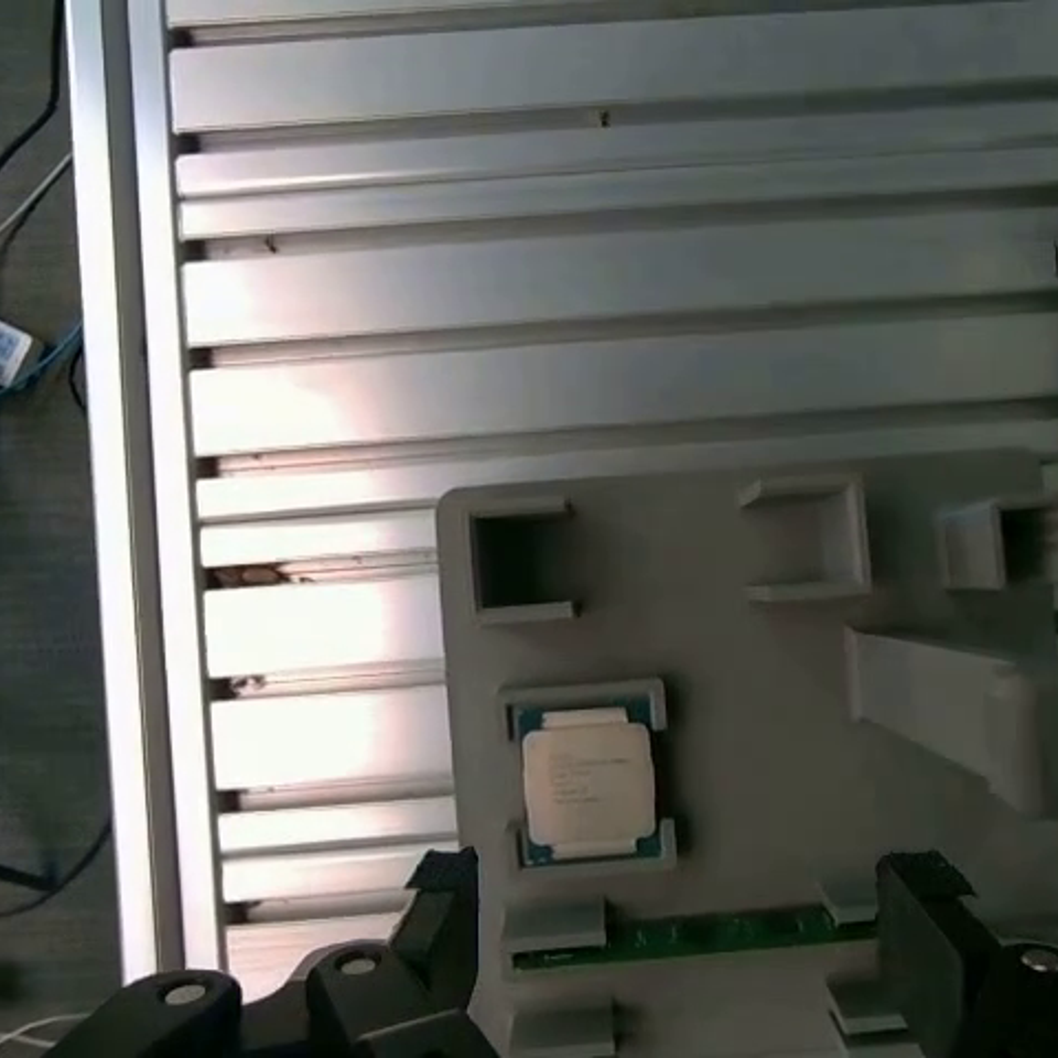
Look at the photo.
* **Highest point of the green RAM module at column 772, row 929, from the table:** 23 millimetres
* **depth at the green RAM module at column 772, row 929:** 293 millimetres
